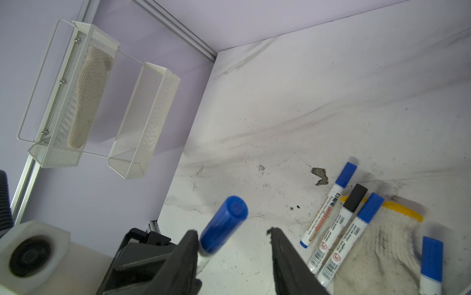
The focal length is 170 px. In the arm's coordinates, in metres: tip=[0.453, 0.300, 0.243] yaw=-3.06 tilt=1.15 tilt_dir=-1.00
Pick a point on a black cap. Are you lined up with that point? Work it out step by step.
Black cap: pixel (359, 192)
Going straight down, the gripper lands at: (230, 237)
Offset right in the image ≈ 0.036 m
Offset up in the image ≈ 0.044 m
Image right, in the arm's axes = (cos(yaw), sin(yaw)) = (cos(-3.06), sin(-3.06)) = (-0.997, -0.082)
Image up, in the arm's axes = (-sin(yaw), cos(yaw)) = (0.082, -0.997)
Move = offset right × image right + offset up × image up = 0.036 × (-0.997, -0.082) + 0.044 × (0.082, -0.997) = (-0.032, -0.047) m
Target = tip + move = (0.453, 0.300) + (-0.032, -0.047) = (0.421, 0.253) m
Distance to move = √((-0.032)² + (-0.047)²) = 0.057 m
Lined up (within 0.02 m)? 0.057 ≥ 0.02, so no
